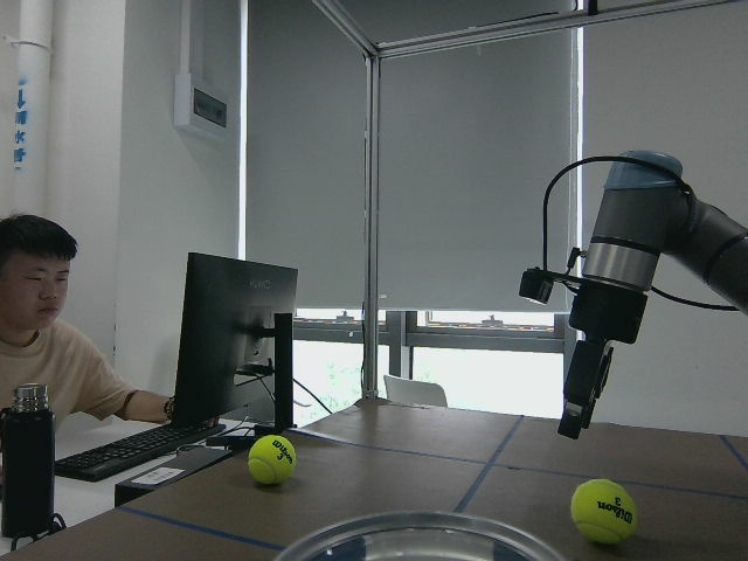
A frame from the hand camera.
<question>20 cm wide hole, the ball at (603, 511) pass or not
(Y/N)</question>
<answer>Y</answer>
